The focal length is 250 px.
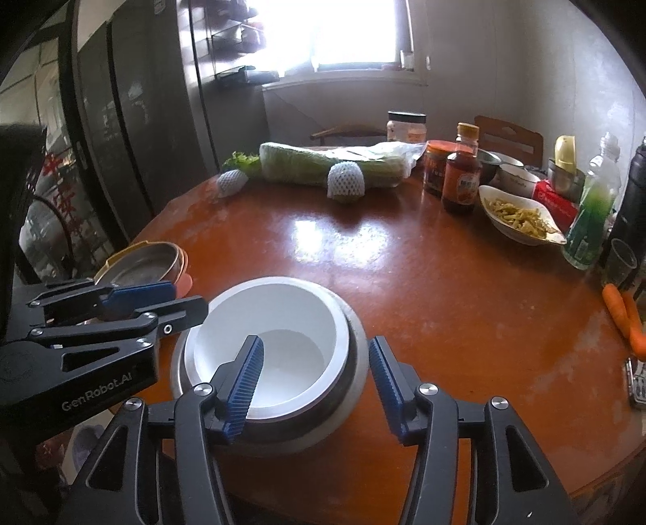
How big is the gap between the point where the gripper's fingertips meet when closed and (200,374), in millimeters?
81

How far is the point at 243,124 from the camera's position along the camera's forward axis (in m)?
1.03

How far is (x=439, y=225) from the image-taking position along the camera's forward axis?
34.0 centimetres

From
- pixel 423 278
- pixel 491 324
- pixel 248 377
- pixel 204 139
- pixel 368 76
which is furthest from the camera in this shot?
pixel 368 76

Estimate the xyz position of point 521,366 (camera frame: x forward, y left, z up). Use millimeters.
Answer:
(165, -189, -84)

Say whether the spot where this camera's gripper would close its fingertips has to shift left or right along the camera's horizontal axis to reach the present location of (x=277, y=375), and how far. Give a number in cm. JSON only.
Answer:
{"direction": "left", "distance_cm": 3.3}

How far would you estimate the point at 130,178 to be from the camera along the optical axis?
3.179 ft

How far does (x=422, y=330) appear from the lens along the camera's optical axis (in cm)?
21.3

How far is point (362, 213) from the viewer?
1.237 feet

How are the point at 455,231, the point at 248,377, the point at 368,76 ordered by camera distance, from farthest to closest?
the point at 368,76 > the point at 455,231 > the point at 248,377

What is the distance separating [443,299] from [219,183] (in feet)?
1.48

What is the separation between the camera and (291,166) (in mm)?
437

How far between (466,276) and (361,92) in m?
1.27

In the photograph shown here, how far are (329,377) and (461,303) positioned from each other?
179 millimetres

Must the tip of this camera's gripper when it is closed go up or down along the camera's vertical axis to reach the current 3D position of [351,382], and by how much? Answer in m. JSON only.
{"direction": "down", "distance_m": 0.028}

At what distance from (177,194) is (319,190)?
34.29 inches

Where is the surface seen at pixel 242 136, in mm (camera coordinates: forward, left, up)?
(1045, 376, 685)

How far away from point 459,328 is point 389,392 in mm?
165

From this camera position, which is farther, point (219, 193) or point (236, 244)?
point (219, 193)

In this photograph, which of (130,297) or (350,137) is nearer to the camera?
(130,297)

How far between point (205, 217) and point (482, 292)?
456mm

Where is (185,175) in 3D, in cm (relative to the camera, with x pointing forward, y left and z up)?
(89.9, 57.4, 43.6)

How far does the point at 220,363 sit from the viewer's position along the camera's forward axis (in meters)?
0.16

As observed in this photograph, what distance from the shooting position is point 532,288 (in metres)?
0.23

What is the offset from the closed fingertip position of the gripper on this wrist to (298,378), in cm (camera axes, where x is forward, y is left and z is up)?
(4.7, 1.7, -4.0)

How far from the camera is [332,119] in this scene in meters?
1.20
